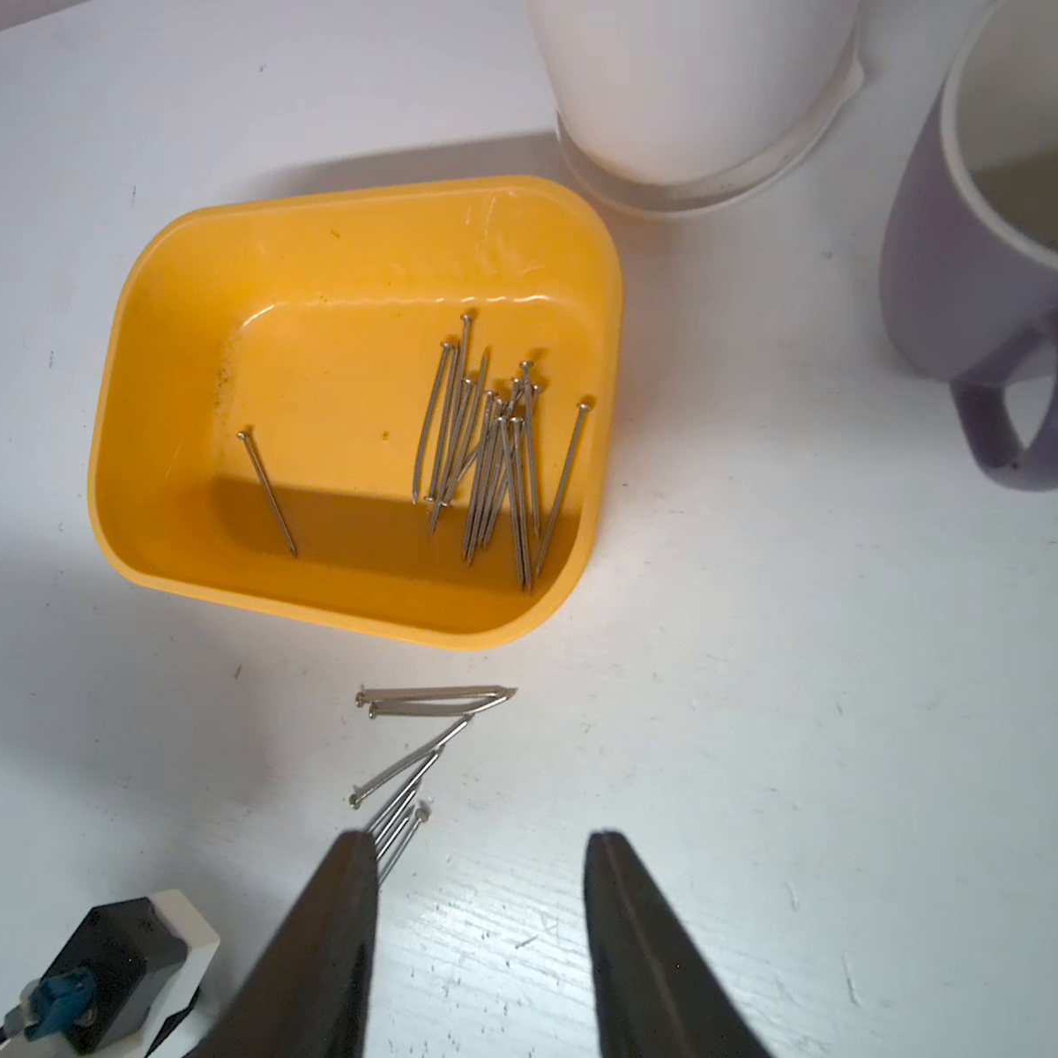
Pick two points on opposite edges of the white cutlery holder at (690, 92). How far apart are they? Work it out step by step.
True size ≈ 11.2 cm
Opposite edges: (556, 104), (843, 104)
Apparent size = 843 - 556 = 287 px
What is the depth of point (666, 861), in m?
0.238
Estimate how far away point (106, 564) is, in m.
0.363
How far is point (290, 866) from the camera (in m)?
0.297
